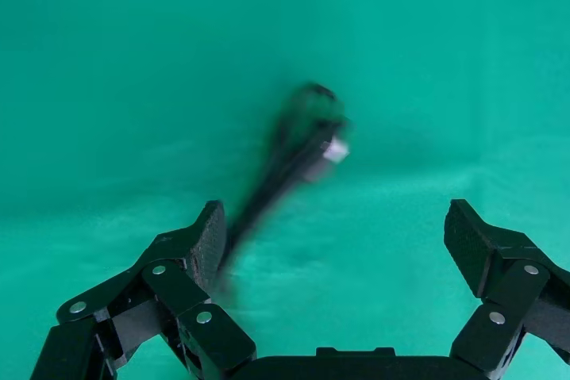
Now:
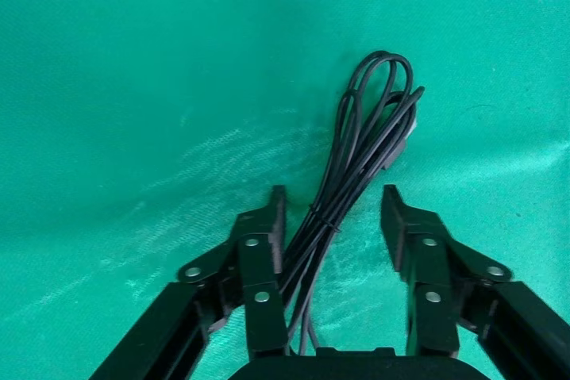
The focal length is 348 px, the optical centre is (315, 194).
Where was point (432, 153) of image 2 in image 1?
[355, 168]
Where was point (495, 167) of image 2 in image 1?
[412, 184]
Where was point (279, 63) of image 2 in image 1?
[223, 85]
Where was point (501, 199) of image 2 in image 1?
[416, 211]
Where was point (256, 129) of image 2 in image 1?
[201, 139]
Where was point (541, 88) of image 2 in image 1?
[456, 118]
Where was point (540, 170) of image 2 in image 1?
[452, 189]
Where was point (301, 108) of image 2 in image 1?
[240, 123]
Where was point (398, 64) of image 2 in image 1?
[327, 91]
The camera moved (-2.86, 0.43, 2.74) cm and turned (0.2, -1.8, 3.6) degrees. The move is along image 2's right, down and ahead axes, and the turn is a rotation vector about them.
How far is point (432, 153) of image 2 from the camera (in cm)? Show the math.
Same point in image 1: (355, 168)
Lens distortion: small
Corrected for the turn = (355, 168) rotated by (-0.2, 1.8, -3.6) degrees = (364, 166)
Shift in x = 364 − 432 = -68 px
Pixels from centre = 364 − 315 = 49 px
Depth = (focal length × move right − pixels from centre × move ahead) / shift = (348 × (-2.86) − 49 × 2.74) / (-68) = (-995.28 − 134.26) / (-68) = -1129.54 / (-68) = 16.6 cm
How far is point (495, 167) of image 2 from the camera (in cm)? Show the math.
Same point in image 1: (412, 184)
Lens distortion: small
Corrected for the turn = (412, 184) rotated by (-0.2, 1.8, -3.6) degrees = (423, 179)
Shift in x = 423 − 495 = -72 px
Pixels from centre = 423 − 315 = 108 px
Depth = (focal length × move right − pixels from centre × move ahead) / shift = (348 × (-2.86) − 108 × 2.74) / (-72) = (-995.28 − 295.92) / (-72) = -1291.2 / (-72) = 17.9 cm
